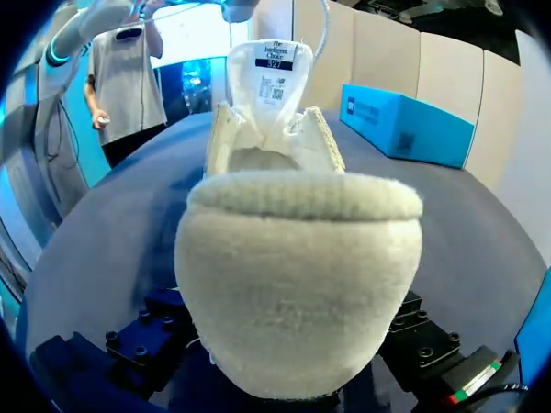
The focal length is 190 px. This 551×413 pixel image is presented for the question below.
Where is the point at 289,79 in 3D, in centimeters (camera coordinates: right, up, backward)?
(1.0, 10.3, -13.2)

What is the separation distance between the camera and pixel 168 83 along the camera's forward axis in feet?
4.502

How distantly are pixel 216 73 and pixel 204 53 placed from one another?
334 millimetres

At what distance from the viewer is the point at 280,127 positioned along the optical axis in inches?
5.90

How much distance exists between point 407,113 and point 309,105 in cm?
155.1

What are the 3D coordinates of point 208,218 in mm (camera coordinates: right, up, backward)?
(-17, -3, -46)

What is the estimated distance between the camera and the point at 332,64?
1.418 meters

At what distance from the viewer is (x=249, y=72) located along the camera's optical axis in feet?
0.452

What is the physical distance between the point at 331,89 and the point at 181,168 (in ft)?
5.864

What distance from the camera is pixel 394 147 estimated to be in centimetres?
33.8

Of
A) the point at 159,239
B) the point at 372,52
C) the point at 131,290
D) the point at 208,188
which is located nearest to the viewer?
the point at 208,188

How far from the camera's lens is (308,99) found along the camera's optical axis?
1.598 meters

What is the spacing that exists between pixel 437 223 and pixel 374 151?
0.774 ft

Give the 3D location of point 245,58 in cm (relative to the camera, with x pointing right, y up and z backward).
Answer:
(-2.7, 12.8, -13.0)

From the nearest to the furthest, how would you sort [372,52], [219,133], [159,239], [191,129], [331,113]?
[219,133] → [159,239] → [191,129] → [331,113] → [372,52]

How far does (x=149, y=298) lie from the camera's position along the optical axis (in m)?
0.062

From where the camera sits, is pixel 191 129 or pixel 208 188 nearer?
pixel 208 188

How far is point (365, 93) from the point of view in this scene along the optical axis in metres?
0.410

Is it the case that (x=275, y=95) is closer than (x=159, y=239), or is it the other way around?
(x=275, y=95)

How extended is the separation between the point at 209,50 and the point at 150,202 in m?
1.802

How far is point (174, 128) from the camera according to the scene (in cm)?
60.4

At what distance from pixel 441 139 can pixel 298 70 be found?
0.423 metres
